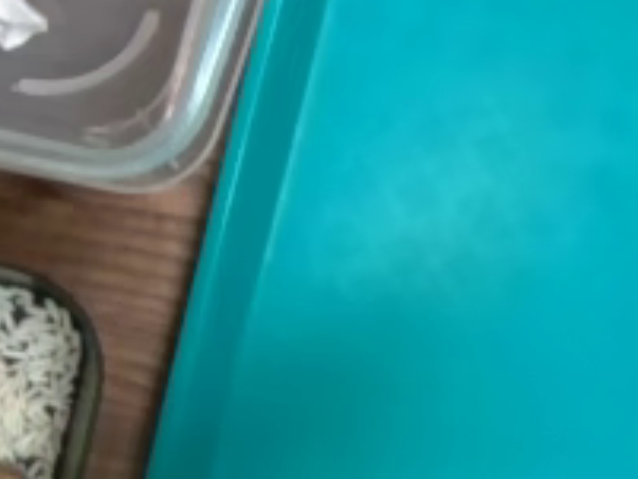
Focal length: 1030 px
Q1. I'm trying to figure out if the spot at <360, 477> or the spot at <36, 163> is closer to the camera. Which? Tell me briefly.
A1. That's the spot at <36, 163>.

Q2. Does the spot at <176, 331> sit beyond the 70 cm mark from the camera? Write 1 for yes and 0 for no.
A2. 0

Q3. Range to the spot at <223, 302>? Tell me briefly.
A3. Its depth is about 28.5 cm.

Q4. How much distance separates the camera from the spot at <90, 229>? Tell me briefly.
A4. About 29.1 cm from the camera.

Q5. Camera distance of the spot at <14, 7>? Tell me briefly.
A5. Maybe 26.5 cm.

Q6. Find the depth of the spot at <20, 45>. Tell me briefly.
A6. The depth is 28.3 cm.

